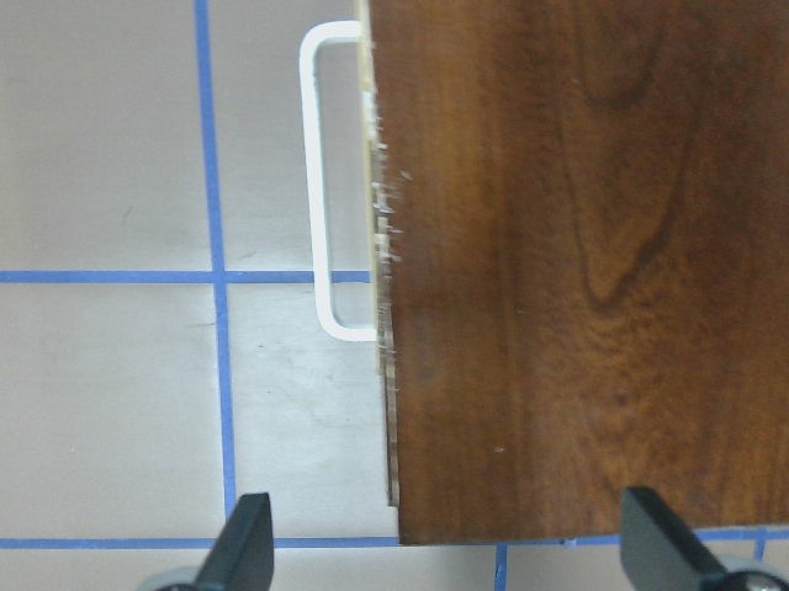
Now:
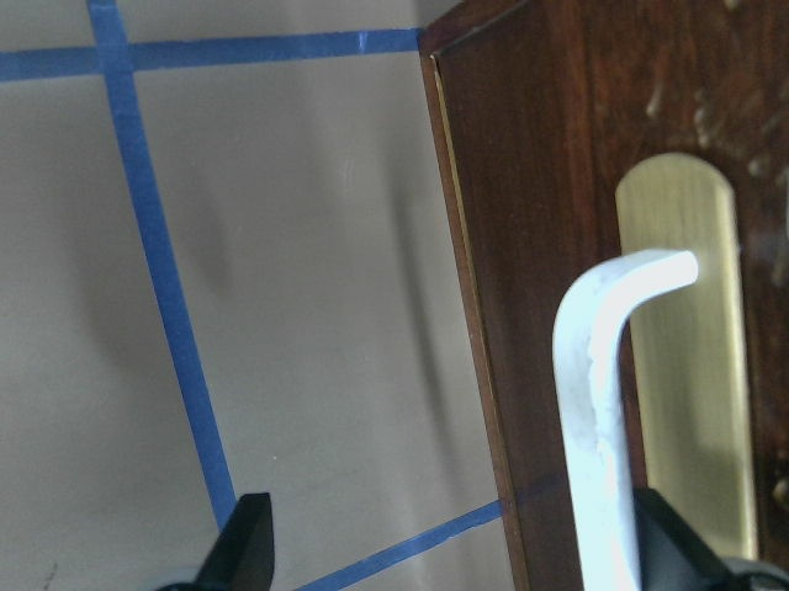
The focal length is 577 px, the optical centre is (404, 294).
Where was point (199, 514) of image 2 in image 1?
[199, 189]
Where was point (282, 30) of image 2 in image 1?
out of view
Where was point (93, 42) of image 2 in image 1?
out of view
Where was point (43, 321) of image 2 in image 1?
[148, 56]
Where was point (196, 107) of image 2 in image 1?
out of view
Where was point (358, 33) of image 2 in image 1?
out of view
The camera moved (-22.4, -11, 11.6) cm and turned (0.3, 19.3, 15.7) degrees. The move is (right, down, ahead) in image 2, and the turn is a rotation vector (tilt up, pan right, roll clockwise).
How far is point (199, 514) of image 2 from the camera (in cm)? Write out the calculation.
Match in image 1: (199, 189)
Lens distortion: small
Corrected for the turn = (199, 189) rotated by (-0.3, -19.3, -15.7) degrees = (-86, 272)
Shift in x = -86 - 199 = -285 px
Pixels from centre = -86 - 404 = -490 px
Depth = (focal length * move right - pixels from centre * move ahead) / shift = (577 * (-22.4) - (-490) * 11.6) / (-285) = (-12924.8 - (-5684)) / (-285) = -7240.8 / (-285) = 25.4 cm
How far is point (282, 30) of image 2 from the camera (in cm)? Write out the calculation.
Match in image 1: out of view, so can't triangulate
Depth: about 24.6 cm
